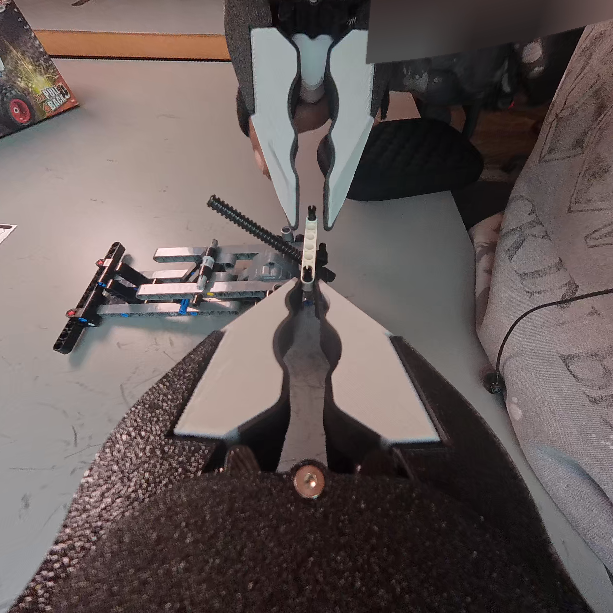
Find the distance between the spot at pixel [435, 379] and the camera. It's 78 mm away.
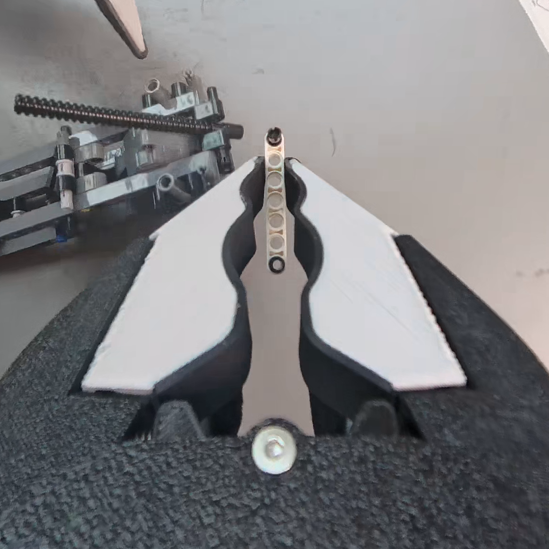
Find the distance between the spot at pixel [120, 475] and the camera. It's 55 mm away.
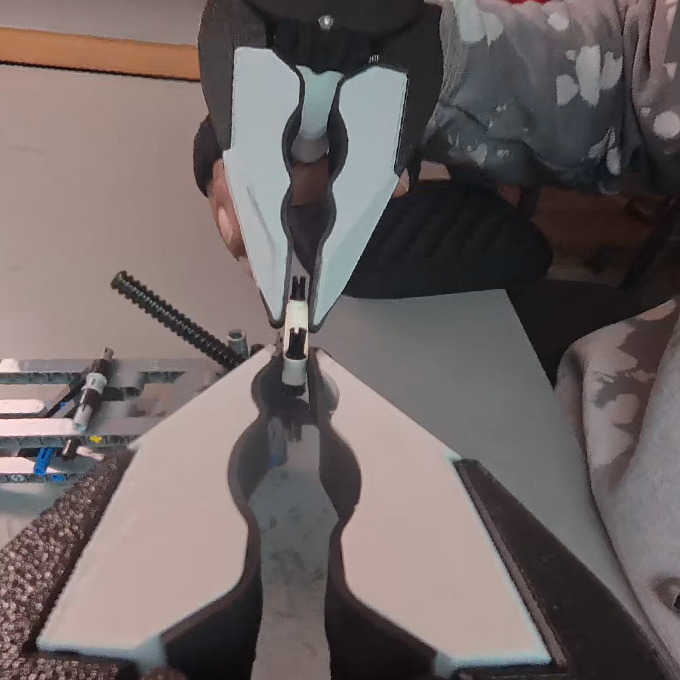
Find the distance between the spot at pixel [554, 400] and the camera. It's 290 mm away.
